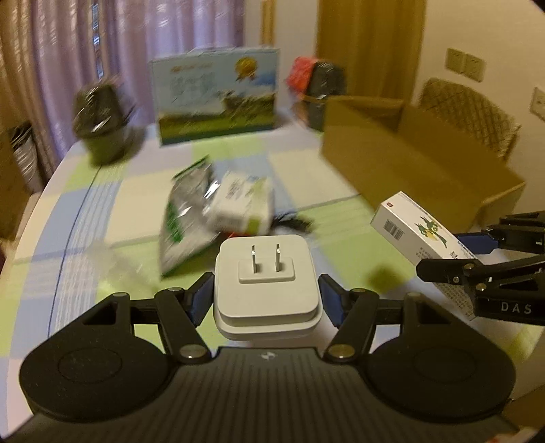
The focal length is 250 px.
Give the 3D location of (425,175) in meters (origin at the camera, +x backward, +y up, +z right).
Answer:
(-0.264, 0.051, 0.190)

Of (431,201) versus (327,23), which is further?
(327,23)

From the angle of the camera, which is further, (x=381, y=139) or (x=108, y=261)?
(x=381, y=139)

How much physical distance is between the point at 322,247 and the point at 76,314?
32.8cm

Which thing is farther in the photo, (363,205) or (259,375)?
(363,205)

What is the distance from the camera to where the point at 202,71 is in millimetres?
453

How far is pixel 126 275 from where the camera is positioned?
0.921 feet

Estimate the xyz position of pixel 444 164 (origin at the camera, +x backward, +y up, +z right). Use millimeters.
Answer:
(-426, 108, 362)

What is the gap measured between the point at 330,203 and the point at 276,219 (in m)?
0.10

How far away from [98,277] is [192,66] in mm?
427

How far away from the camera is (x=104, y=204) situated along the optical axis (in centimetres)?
37.7

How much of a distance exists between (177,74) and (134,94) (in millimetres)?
1029

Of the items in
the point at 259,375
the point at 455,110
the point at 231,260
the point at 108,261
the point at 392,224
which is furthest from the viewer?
the point at 455,110

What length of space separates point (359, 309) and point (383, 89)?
100.4cm

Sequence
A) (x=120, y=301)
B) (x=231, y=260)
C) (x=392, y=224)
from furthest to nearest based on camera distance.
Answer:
(x=392, y=224) → (x=231, y=260) → (x=120, y=301)

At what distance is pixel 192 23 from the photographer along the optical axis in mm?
1053

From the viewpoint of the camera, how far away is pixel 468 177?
37.3cm

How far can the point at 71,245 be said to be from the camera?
304 mm

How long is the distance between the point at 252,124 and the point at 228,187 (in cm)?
29.5

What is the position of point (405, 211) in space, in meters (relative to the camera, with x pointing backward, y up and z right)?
(-0.191, 0.005, 0.115)

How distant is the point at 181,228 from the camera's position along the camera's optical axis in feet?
0.97

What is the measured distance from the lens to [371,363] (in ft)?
0.17

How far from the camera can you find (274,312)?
0.12 m
